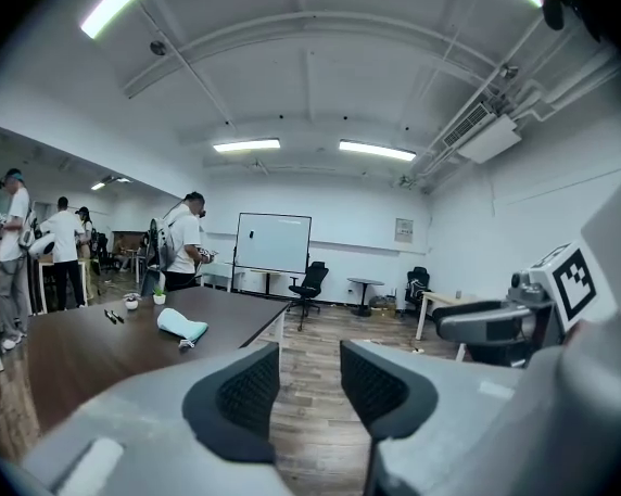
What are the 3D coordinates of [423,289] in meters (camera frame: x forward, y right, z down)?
(2.896, 2.317, 0.808)

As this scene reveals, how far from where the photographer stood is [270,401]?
0.075 meters

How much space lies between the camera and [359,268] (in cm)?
356.1

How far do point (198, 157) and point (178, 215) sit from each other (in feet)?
10.037

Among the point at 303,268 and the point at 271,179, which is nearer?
the point at 303,268

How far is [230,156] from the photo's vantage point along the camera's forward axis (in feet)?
11.033

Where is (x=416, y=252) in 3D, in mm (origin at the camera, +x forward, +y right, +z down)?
(3478, 2483, 72)

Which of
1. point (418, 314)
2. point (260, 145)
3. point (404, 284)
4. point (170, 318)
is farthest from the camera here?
point (404, 284)

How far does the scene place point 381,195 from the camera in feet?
11.804

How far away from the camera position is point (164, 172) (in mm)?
2449

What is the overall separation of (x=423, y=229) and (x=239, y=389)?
442.4cm

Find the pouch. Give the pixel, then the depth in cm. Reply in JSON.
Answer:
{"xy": [180, 326], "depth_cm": 46.2}

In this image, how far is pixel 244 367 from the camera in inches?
2.53

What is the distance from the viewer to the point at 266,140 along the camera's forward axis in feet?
7.448

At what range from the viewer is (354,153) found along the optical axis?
3058 mm

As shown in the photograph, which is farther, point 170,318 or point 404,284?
point 404,284

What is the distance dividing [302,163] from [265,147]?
3.742 ft

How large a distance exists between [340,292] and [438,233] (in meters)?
2.562
